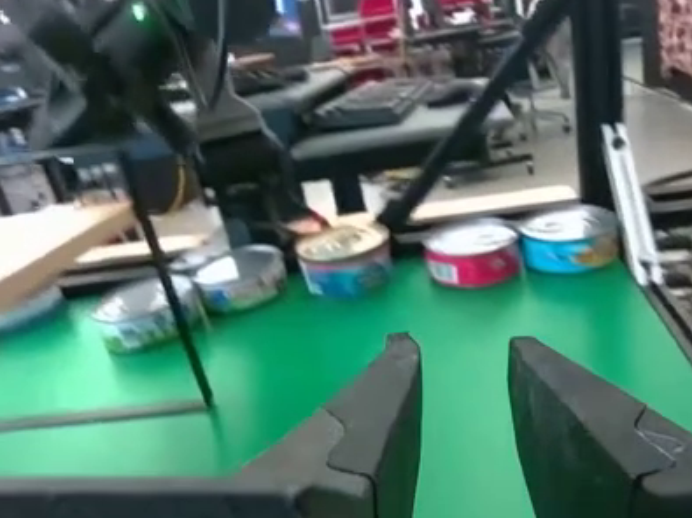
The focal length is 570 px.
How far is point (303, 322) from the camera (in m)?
0.471
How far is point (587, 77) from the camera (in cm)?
49.9
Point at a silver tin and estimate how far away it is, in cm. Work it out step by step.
Position in the image: (240, 280)
Edge pixels: (203, 296), (283, 260)
Size in pixels = √((283 - 203)² + (296 - 260)²) = 88 px
True size ≈ 7.8 cm
Distance from the camera = focal length · true size / size in pixels = 570 · 7.8 / 88 = 50.5 cm
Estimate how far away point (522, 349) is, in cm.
9.8
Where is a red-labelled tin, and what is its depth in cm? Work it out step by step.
Position in the image: (473, 261)
Edge pixels: (428, 262), (518, 247)
Size in pixels = √((518 - 428)² + (262 - 247)²) = 91 px
True size ≈ 7.8 cm
Distance from the camera = focal length · true size / size in pixels = 570 · 7.8 / 91 = 48.9 cm
